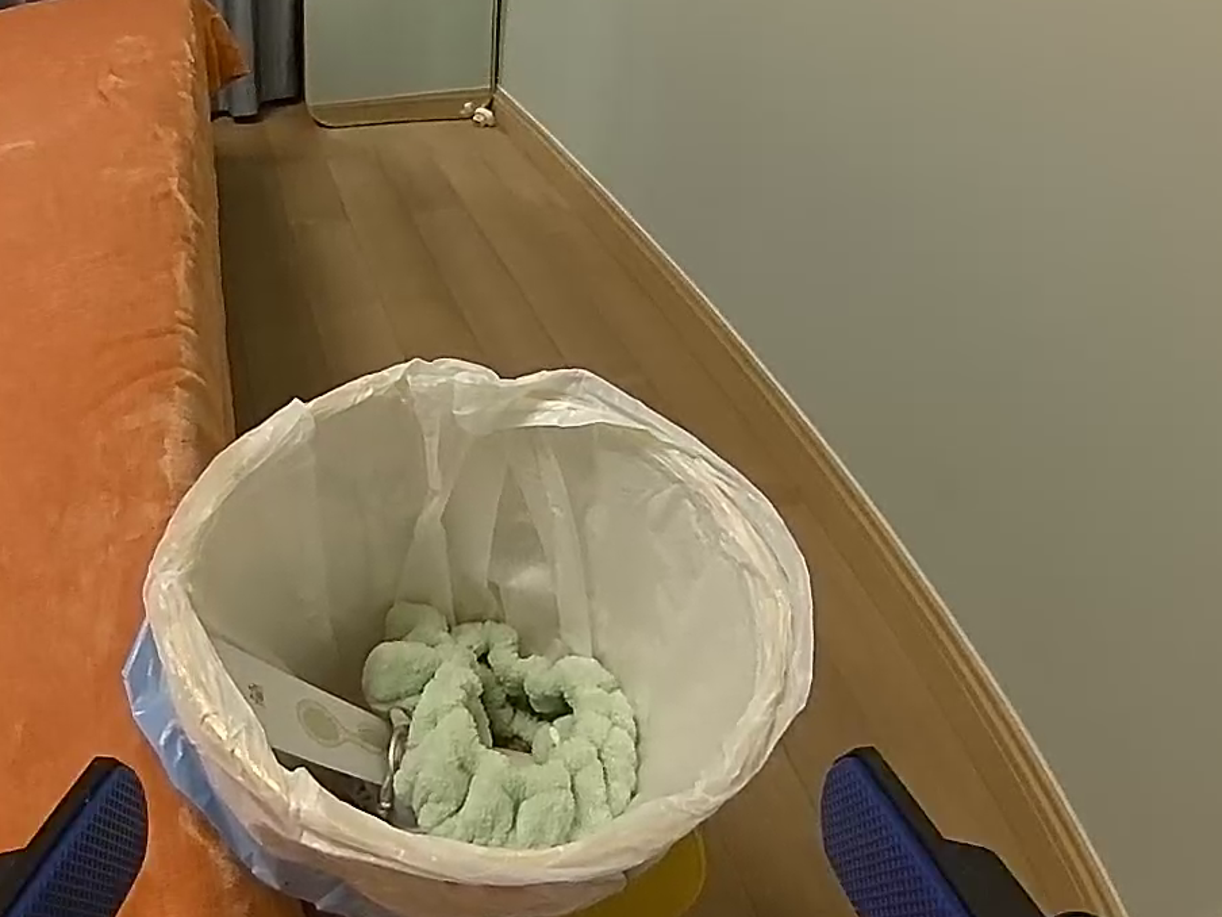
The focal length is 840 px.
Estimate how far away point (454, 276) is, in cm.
143.7
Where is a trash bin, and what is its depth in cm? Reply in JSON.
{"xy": [545, 506], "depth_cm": 43.2}
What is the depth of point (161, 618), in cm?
28.4
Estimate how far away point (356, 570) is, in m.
0.448
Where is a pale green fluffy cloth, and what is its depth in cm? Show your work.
Location: (462, 689)
Endpoints: (370, 706), (637, 769)
Apparent span = sqrt((637 - 370)^2 + (769 - 706)^2) = 274 px
True span: about 14.5 cm
Depth = focal length * true span / apparent span = 840 * 14.5 / 274 = 44.5 cm
